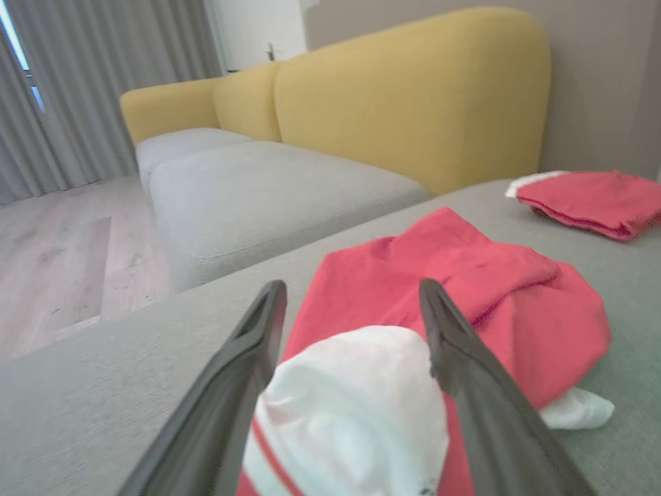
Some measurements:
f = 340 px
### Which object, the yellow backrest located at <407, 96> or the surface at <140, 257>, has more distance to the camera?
The surface at <140, 257>

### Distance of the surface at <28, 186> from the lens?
290.6 cm

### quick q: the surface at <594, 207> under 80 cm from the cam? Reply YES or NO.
YES

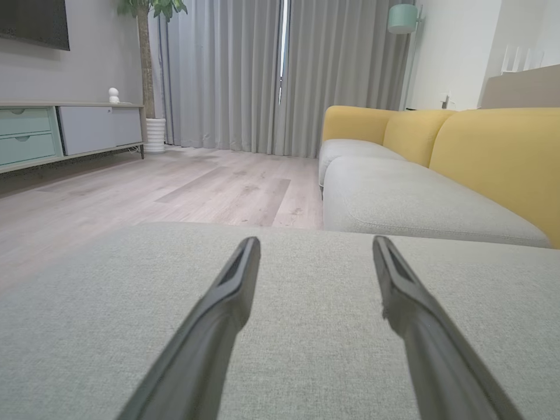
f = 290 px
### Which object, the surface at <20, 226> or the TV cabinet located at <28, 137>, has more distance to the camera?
The TV cabinet located at <28, 137>

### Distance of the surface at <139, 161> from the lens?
279.9 cm

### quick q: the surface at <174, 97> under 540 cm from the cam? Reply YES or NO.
YES

